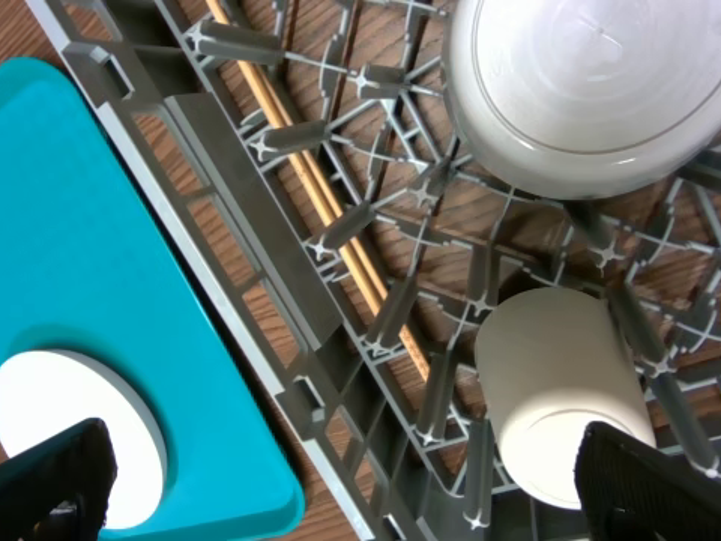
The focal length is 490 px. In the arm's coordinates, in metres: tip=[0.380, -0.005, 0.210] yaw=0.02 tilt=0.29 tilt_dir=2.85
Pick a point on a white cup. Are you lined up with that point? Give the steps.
White cup: at (559, 377)
Where the gripper would land: (444, 213)
Error right in the picture ≈ 0.056 m
Error up in the picture ≈ -0.038 m
Picture right, in the arm's axes = (cos(yaw), sin(yaw)) = (cos(0.02), sin(0.02)) = (1.000, 0.020)
Picture up, in the arm's axes = (-sin(yaw), cos(yaw)) = (-0.020, 1.000)
Move = error right * picture right + error up * picture up = 0.056 * (1.000, 0.020) + (-0.038) * (-0.020, 1.000) = (0.057, -0.037) m
Target = tip + move = (0.380, -0.005) + (0.057, -0.037) = (0.437, -0.042) m
Distance to move = sqrt(0.057^2 + (-0.037)^2) = 0.068 m
Lined up (within 0.02 m)? 0.068 >= 0.02, so no
